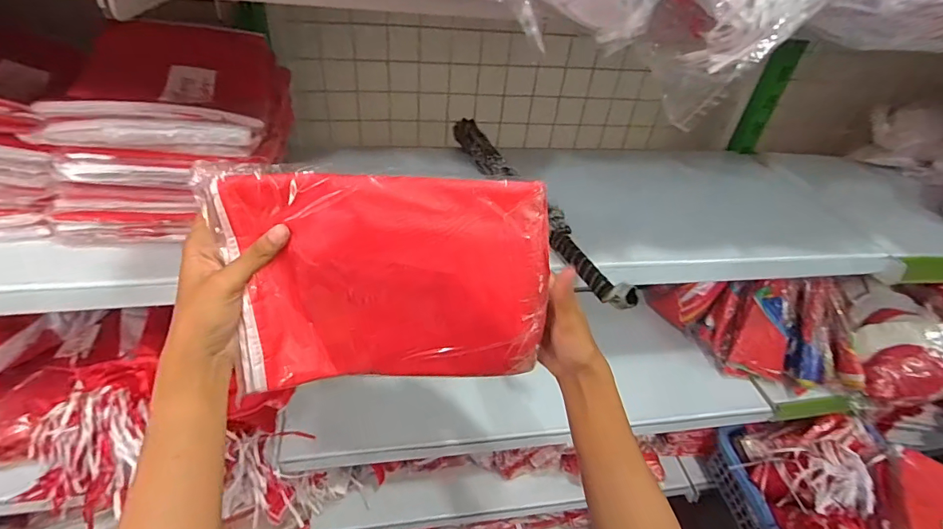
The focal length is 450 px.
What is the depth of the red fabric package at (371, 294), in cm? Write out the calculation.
Edges: (202, 213), (547, 197)
Real size ≈ 26.6 cm
Apparent size = √((547 - 202)² + (213 - 197)²) = 345 px
Distance from the camera = focal length × real size / apparent size = 450 × 26.6 / 345 = 34.7 cm
